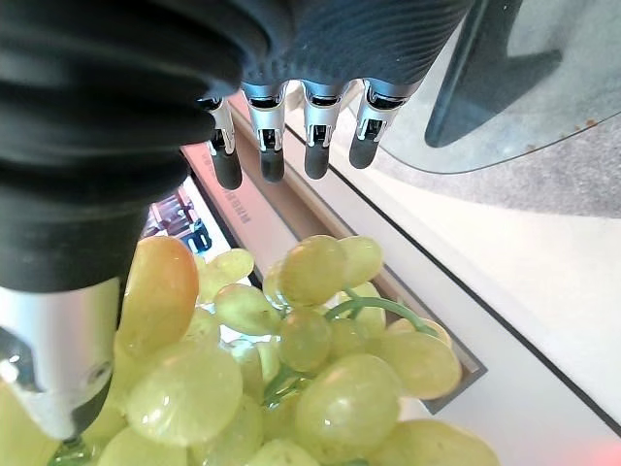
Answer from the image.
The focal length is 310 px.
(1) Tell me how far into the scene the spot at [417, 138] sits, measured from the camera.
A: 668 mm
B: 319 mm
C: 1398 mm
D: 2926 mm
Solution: A
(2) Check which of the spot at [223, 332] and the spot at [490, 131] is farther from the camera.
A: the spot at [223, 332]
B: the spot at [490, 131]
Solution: B
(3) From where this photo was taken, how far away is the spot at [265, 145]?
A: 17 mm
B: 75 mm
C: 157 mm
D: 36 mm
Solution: C
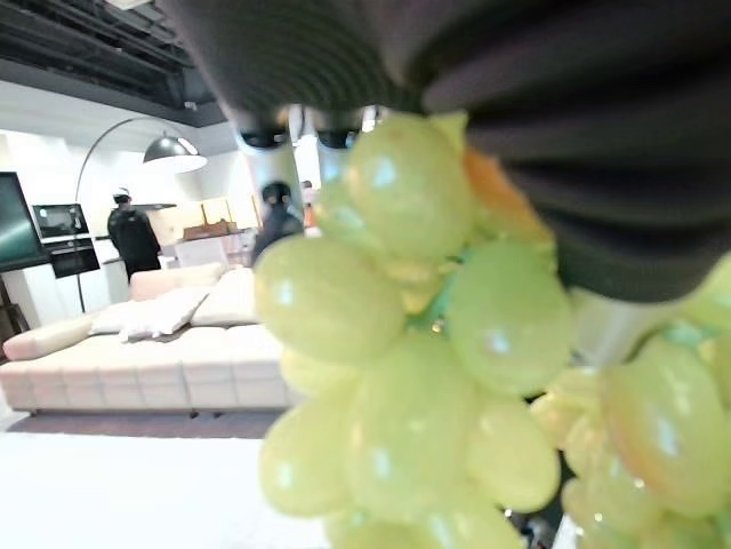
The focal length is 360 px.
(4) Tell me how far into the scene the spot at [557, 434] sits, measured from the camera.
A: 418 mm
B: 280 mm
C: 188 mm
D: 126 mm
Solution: D
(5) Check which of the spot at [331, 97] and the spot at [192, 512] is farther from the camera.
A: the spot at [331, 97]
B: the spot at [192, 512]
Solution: B
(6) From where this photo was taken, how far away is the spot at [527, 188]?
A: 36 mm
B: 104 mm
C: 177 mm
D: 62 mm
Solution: D
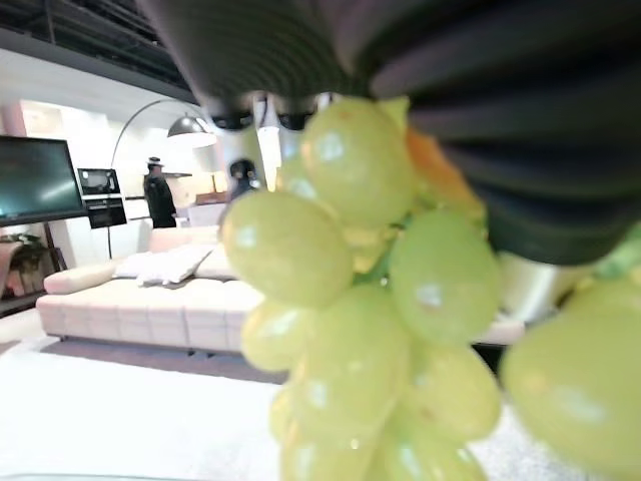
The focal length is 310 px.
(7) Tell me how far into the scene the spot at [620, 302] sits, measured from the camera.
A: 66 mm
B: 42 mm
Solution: A
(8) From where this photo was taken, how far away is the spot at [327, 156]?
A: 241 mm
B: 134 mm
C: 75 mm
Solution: C
